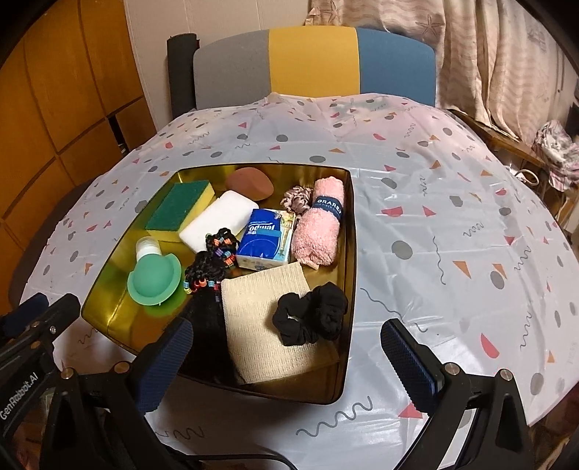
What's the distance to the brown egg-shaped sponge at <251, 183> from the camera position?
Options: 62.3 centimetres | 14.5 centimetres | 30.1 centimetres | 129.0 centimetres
30.1 centimetres
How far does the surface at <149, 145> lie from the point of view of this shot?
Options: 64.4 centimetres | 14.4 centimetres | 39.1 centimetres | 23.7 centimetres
64.4 centimetres
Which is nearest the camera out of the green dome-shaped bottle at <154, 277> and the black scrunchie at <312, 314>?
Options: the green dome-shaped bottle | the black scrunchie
the black scrunchie
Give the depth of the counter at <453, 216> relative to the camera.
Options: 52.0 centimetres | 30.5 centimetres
30.5 centimetres
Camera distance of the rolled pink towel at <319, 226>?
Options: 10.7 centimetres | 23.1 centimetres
23.1 centimetres
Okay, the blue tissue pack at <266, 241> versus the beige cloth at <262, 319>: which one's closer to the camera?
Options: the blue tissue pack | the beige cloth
the beige cloth
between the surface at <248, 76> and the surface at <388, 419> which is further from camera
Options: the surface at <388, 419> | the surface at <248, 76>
the surface at <248, 76>
